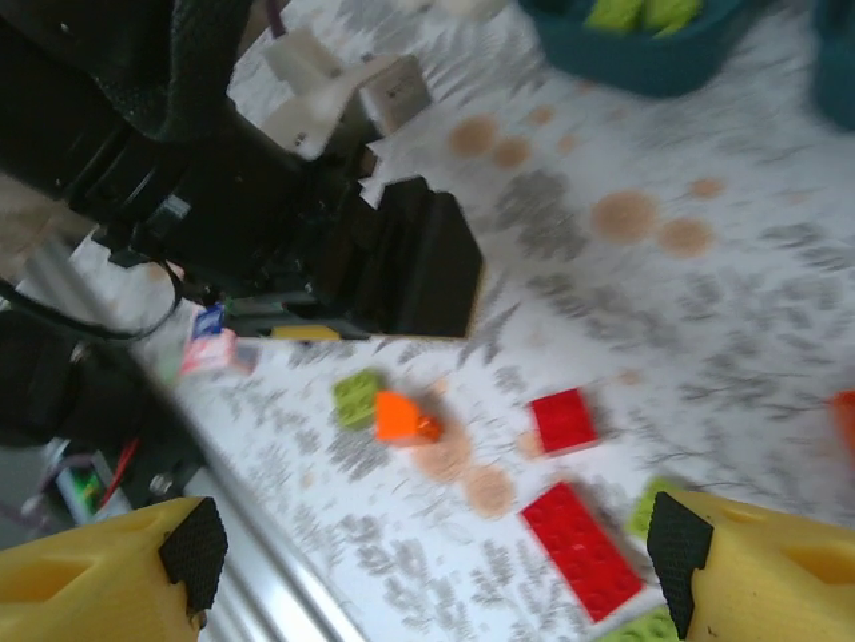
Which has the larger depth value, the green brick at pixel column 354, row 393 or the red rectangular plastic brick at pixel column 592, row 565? The green brick is the more distant one.
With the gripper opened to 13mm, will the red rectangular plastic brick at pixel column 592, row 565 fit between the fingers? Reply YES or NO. NO.
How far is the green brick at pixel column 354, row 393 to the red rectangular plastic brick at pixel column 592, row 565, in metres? Just about 0.18m.
